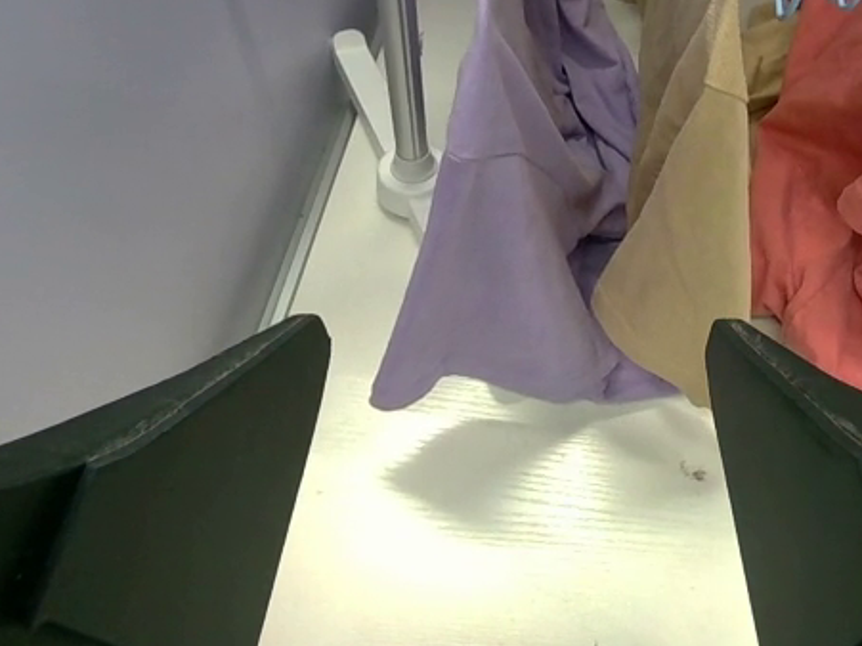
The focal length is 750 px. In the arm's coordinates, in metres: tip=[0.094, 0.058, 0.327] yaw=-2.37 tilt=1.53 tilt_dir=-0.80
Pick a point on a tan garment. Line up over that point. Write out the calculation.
Tan garment: pixel (677, 276)
Spot straight below the gripper: (524, 634)
Gap right in the picture ≈ 0.074 m
Gap up in the picture ≈ 0.130 m
Picture right, in the arm's axes = (cos(yaw), sin(yaw)) = (cos(-2.37), sin(-2.37)) = (-0.717, -0.697)
Picture up, in the arm's axes = (-sin(yaw), cos(yaw)) = (0.697, -0.717)
Move = gap right × picture right + gap up × picture up = 0.074 × (-0.717, -0.697) + 0.130 × (0.697, -0.717) = (0.038, -0.145) m
New position = tip + move = (0.094, 0.058) + (0.038, -0.145) = (0.132, -0.087) m
Distance to move = √(0.038² + (-0.145)²) = 0.150 m
Already lined up (within 0.02 m)? 0.150 ≥ 0.02, so no
